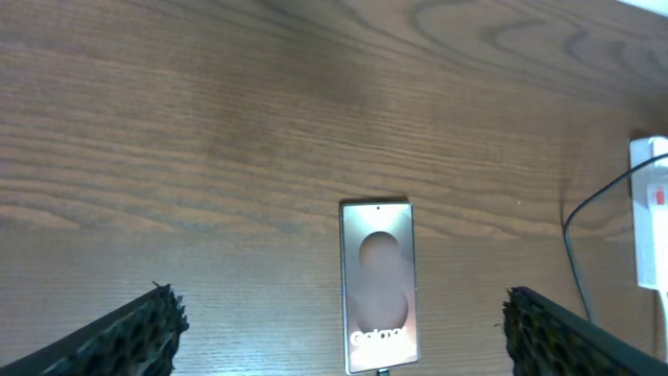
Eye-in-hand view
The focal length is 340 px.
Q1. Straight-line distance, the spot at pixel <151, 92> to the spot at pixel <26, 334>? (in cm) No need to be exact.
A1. About 21 centimeters apart.

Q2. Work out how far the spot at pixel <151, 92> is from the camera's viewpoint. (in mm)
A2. Looks like 291 millimeters.

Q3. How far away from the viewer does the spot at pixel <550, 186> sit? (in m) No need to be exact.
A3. Maybe 0.42 meters.

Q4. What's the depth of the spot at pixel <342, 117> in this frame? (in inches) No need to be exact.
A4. The camera is 14 inches from the spot at pixel <342, 117>.

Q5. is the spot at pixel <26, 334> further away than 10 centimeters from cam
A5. Yes.

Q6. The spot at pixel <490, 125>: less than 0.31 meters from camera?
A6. No.

